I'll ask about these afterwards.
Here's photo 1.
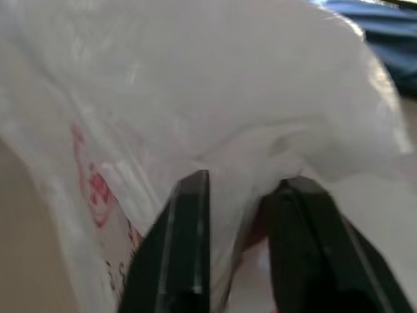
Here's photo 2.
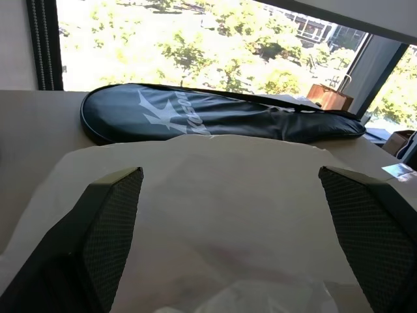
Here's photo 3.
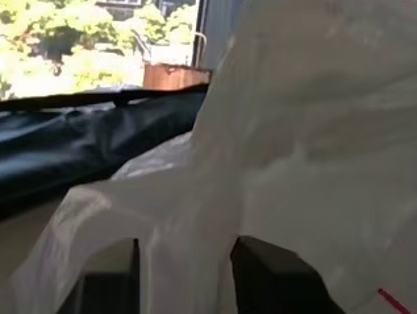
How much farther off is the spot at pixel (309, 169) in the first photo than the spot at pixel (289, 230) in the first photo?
2.5 cm
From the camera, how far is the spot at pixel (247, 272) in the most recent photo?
9.3 cm
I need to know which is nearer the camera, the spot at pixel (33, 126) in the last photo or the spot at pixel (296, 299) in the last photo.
The spot at pixel (296, 299) in the last photo
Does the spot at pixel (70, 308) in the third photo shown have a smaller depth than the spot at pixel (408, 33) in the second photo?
Yep
